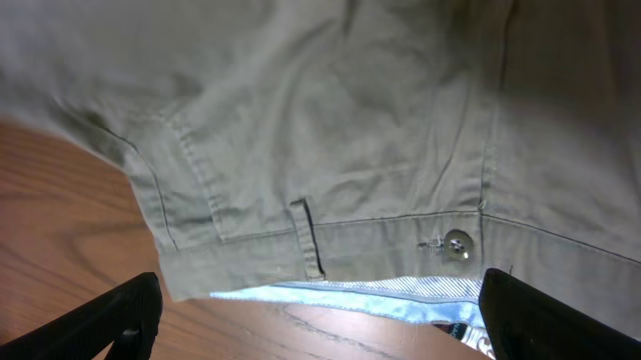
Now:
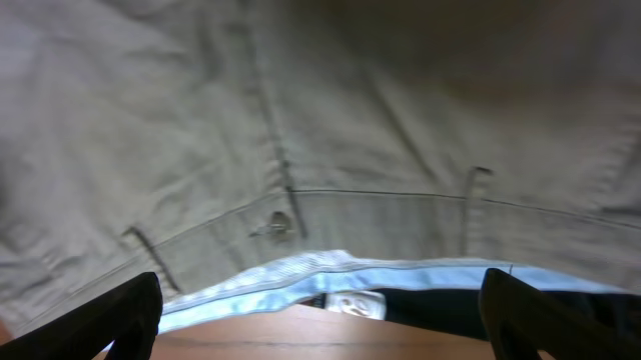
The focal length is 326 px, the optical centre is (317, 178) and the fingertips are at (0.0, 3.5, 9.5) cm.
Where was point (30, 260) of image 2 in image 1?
[198, 197]
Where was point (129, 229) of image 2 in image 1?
[299, 200]
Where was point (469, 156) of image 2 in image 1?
out of view
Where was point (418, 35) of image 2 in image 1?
out of view
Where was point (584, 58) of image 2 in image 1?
out of view
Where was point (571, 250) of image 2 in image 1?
out of view
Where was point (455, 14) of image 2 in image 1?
out of view
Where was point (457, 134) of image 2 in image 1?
out of view
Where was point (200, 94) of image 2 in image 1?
[425, 94]
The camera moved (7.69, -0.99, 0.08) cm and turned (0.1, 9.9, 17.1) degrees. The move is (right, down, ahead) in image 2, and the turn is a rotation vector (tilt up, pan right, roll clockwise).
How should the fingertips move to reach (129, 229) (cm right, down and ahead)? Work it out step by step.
Same point in image 1: (299, 200)
Lens distortion: small
Corrected for the turn = (299, 200) rotated by (-0.1, -9.9, -17.1) degrees = (250, 214)
Shift in x = 250 − 129 = 121 px
Pixels from centre = 250 − 317 = -67 px
Depth = (focal length × move right − pixels from centre × move ahead) ÷ shift = (326 × 7.69 − (-67) × 0.08) ÷ 121 = (2506.94 − (-5.36)) ÷ 121 = 2512.3 ÷ 121 = 20.8 cm
Right of the camera = (x − centre x) × depth ÷ focal length = (129 − 317) × 20.8 ÷ 326 = -12.0 cm
Down from the camera = (y − centre y) × depth ÷ focal length = (229 − 178) × 20.8 ÷ 326 = 3.3 cm
From the fingertips = (right, down, depth) − fingertips = (-12.0, 3.3, 20.8) − (0.0, 3.5, 9.5) = (-12.0, -0.2, 11.3) cm
Between the fingers? no
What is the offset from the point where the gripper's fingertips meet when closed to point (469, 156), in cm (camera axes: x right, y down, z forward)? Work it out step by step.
Same point in image 1: out of view, so can't triangulate
Estimated depth ≈ 18.4 cm
Right of the camera = (x − centre x) × depth ÷ focal length = (469 − 317) × 18.4 ÷ 326 = 8.6 cm
Down from the camera = (y − centre y) × depth ÷ focal length = (156 − 178) × 18.4 ÷ 326 = -1.2 cm
From the fingertips = (right, down, depth) − fingertips = (8.6, -1.2, 18.4) − (0.0, 3.5, 9.5) = (8.6, -4.7, 8.9) cm
Between the fingers? no
